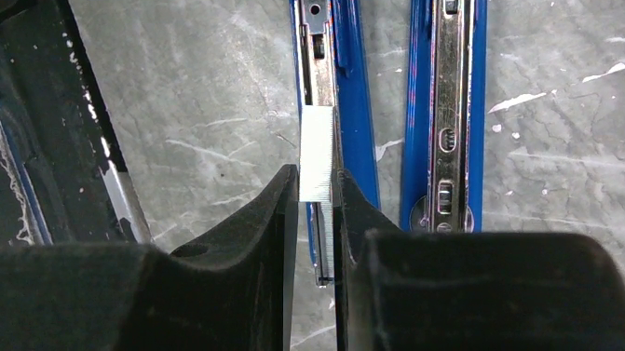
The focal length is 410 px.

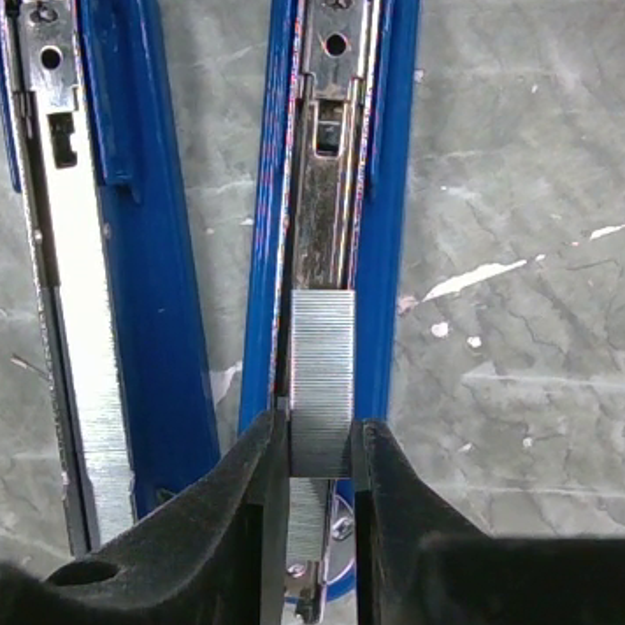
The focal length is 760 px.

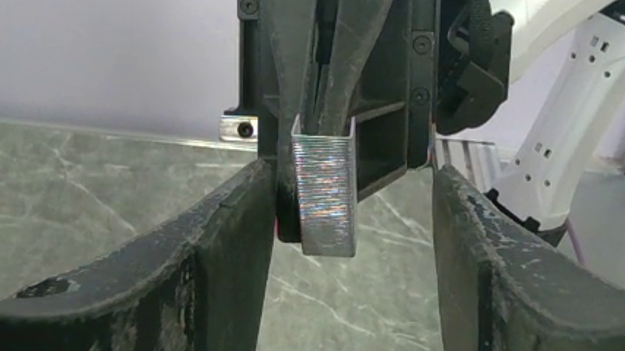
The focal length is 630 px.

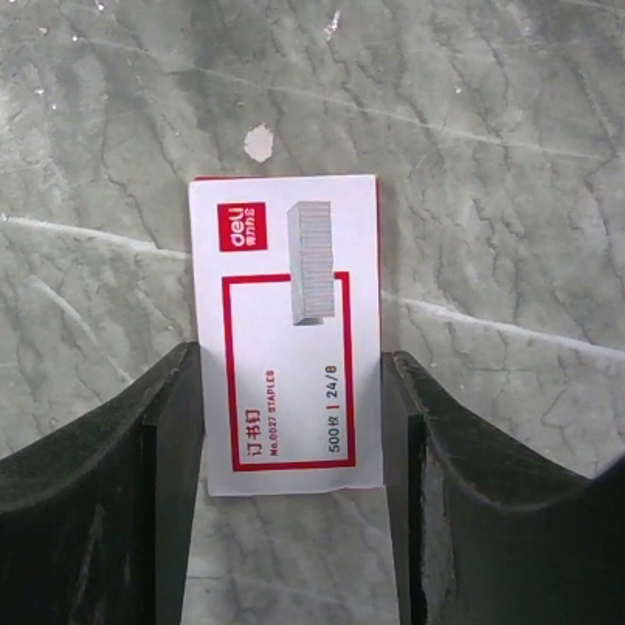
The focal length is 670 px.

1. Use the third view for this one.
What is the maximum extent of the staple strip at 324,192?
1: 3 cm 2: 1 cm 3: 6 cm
1: 3 cm
